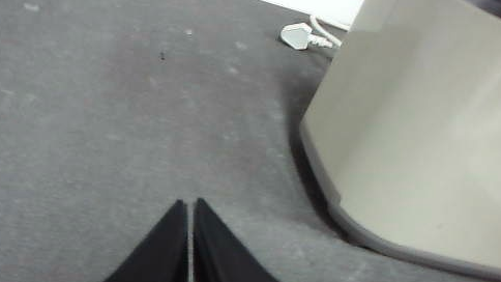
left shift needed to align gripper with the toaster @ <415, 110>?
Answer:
Nope
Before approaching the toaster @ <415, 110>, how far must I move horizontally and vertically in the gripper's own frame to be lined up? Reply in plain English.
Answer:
The sideways and vertical offset from the gripper's axis to the toaster @ <415, 110> is 129 millimetres right and 31 millimetres down.
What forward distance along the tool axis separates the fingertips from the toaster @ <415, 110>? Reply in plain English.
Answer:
The forward offset of the toaster @ <415, 110> from the gripper's fingertips along the gripper's axis is 149 millimetres.
